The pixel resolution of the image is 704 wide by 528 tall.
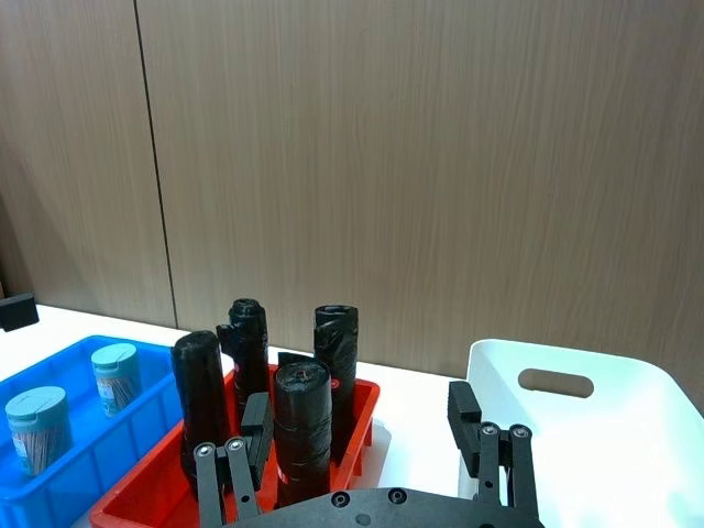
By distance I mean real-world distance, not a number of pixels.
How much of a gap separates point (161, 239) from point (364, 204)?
348 millimetres

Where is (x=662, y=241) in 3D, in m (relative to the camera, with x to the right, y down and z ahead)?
(0.342, -0.026, 0.470)

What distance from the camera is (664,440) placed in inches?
15.64

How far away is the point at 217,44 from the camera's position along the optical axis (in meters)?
0.58

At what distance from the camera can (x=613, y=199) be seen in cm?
47.4

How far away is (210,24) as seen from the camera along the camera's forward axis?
57.1 cm

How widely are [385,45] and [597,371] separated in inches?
17.04

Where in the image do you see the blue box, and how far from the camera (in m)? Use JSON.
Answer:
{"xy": [122, 441], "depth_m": 0.426}

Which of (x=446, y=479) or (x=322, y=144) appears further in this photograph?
(x=322, y=144)

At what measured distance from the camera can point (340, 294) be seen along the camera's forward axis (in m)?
0.63

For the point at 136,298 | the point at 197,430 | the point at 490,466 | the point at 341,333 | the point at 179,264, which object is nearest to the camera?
the point at 490,466

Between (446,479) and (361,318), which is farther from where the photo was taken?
(361,318)

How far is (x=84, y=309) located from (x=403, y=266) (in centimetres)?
61.5

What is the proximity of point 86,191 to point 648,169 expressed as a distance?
0.80 meters

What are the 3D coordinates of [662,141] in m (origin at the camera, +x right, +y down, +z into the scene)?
(0.322, -0.127, 0.441)

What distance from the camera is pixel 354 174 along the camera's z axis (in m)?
0.57

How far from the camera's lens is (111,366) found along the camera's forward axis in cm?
49.2

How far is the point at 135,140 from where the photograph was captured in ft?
2.15
